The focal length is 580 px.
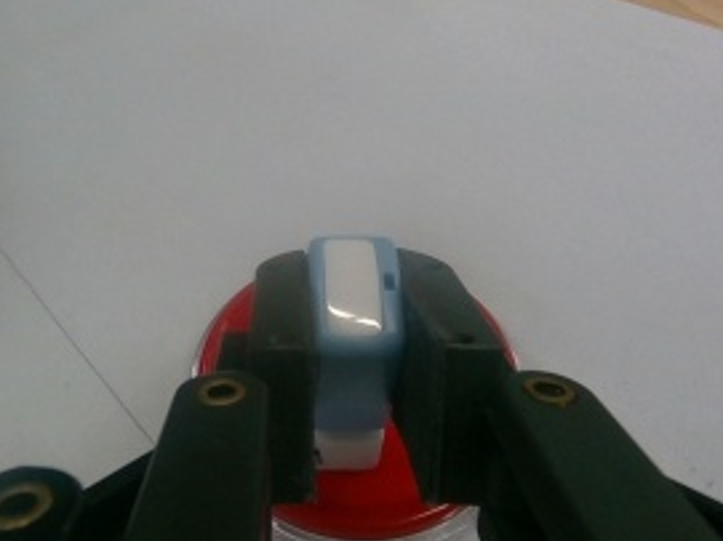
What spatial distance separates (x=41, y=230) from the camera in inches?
7.17

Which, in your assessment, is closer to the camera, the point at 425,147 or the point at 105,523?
the point at 105,523

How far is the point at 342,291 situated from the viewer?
0.295 ft

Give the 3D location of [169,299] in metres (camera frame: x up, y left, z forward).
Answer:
(-0.009, 0.057, 0.166)

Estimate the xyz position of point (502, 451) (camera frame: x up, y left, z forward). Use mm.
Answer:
(-22, -17, 73)

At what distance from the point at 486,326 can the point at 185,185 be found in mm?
147

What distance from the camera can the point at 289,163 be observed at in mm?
208

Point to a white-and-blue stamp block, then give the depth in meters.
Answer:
(350, 337), 0.086 meters

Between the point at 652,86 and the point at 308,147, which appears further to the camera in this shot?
the point at 652,86

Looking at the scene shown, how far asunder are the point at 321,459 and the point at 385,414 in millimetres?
18

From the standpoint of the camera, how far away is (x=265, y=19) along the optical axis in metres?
0.28

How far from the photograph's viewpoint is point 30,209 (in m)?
0.19

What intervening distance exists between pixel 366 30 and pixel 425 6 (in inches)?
1.49

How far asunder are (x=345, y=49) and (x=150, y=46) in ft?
0.30

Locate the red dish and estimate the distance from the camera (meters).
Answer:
(366, 502), 0.118 meters

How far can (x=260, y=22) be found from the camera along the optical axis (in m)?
0.28

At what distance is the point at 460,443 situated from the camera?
78 millimetres

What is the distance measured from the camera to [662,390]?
0.506 feet

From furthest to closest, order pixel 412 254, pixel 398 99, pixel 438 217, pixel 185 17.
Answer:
1. pixel 185 17
2. pixel 398 99
3. pixel 438 217
4. pixel 412 254
